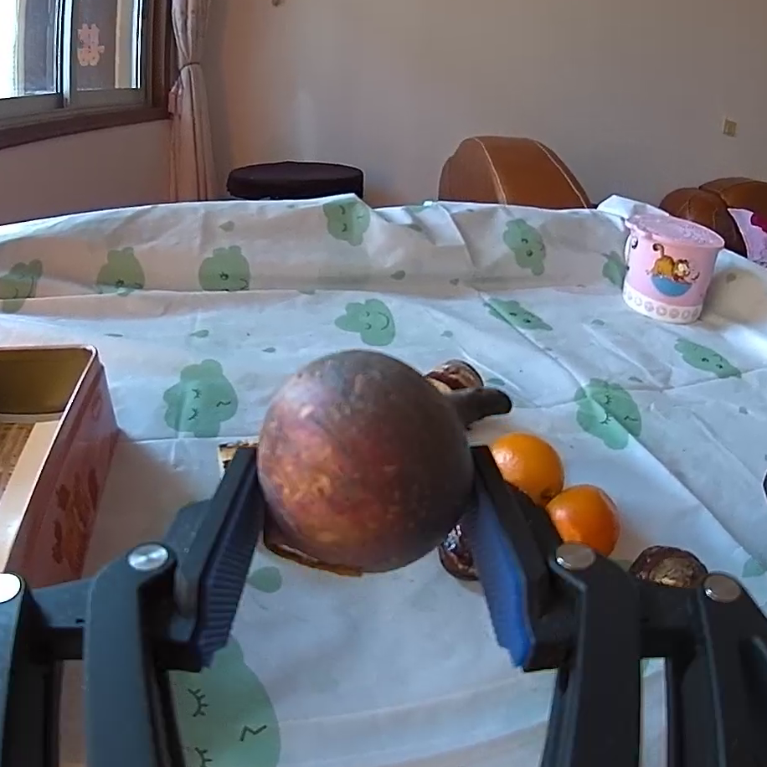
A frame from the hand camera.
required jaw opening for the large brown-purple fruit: 42 mm
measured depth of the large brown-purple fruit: 89 mm
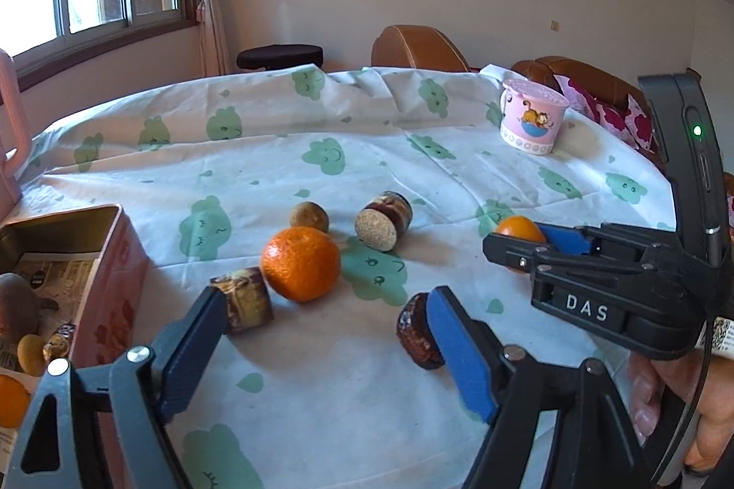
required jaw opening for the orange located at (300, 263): 45 mm
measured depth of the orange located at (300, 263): 164 mm
